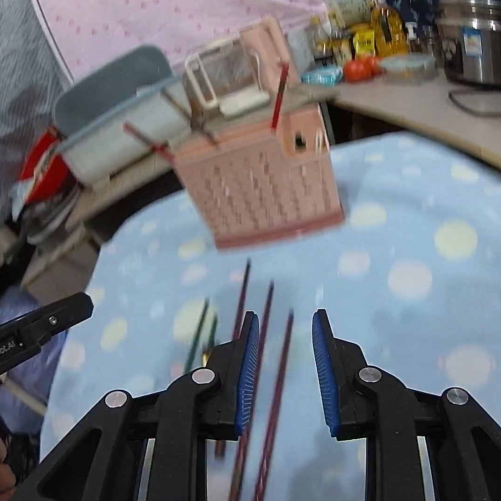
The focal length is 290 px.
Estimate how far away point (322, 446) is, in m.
0.187
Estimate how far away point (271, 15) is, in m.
0.809
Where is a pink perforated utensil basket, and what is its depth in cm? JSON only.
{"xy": [258, 187], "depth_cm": 33.7}
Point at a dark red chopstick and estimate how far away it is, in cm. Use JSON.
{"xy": [271, 423], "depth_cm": 21.3}
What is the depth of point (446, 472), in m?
0.047
